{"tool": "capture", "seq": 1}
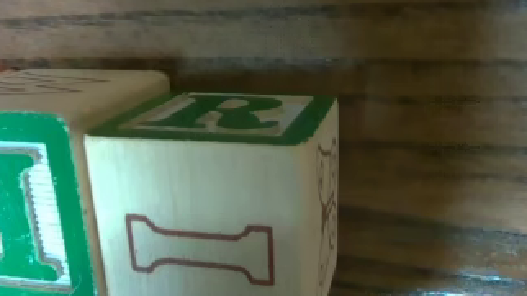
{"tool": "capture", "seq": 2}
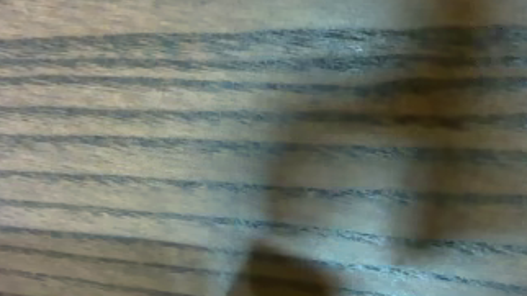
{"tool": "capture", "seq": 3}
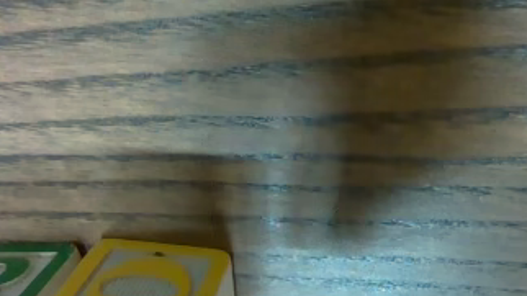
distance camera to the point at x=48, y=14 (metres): 0.098
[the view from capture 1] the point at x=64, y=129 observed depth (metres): 0.070
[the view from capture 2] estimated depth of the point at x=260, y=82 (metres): 0.103
